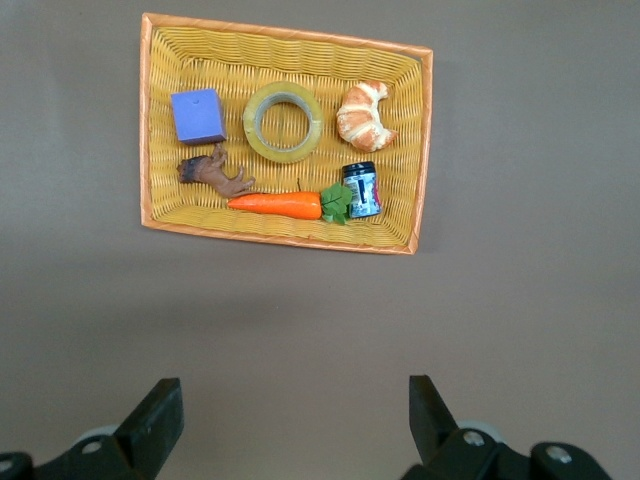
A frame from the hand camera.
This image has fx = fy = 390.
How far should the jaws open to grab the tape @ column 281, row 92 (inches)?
4.4 in
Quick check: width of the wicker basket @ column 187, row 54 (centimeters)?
39.6 cm
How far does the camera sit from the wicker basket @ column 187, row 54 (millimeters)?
555 mm
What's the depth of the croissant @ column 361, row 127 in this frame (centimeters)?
55.2 cm
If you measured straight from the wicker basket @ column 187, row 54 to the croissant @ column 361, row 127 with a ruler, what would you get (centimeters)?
27.3 cm
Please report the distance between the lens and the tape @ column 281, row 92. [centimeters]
54.1 cm
